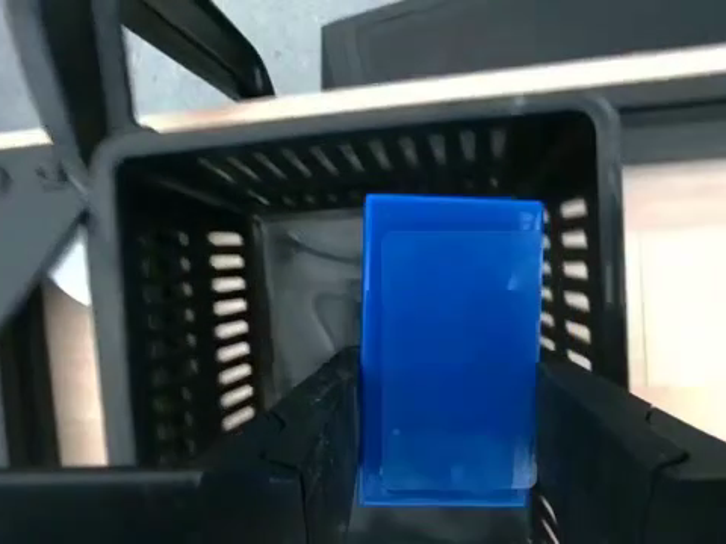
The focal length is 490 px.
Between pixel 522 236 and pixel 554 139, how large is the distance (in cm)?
2.8

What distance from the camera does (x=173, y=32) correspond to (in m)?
0.166

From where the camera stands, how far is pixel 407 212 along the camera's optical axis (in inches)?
3.59

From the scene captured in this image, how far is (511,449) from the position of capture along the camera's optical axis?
0.299ft

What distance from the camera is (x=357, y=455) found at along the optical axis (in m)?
0.091

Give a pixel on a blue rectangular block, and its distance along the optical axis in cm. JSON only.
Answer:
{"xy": [452, 348], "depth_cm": 9.1}

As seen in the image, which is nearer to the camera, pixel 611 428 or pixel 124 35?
pixel 611 428

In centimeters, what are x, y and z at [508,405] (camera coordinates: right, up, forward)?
(2.8, -2.5, 9.1)

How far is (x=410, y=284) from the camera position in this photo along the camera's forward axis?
9.2 cm

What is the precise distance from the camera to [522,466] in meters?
0.091

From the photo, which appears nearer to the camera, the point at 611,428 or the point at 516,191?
the point at 611,428

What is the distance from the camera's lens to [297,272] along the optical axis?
15.9cm

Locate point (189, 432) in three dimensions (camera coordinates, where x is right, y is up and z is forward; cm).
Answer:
(-4.8, -4.5, 13.8)

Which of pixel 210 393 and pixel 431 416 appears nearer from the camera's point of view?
pixel 431 416

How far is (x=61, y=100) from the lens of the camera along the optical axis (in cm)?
12.0

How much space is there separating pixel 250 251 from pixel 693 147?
0.429ft

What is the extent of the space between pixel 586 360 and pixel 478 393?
0.032 metres

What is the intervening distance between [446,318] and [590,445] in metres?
0.032
